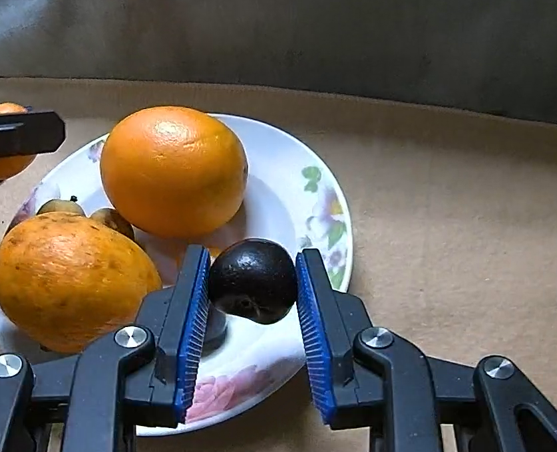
Camera-to-surface at (85, 226) range?
About 0.142 metres.
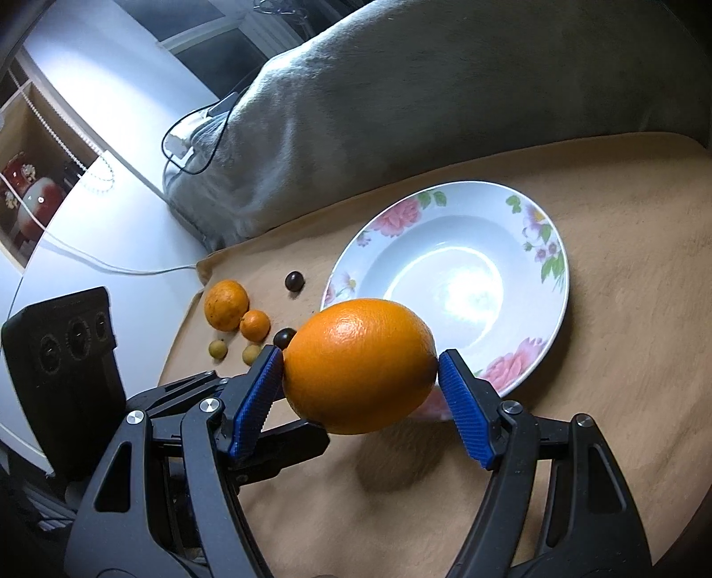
Camera-to-surface at (308, 221) range?
About 0.358 metres.
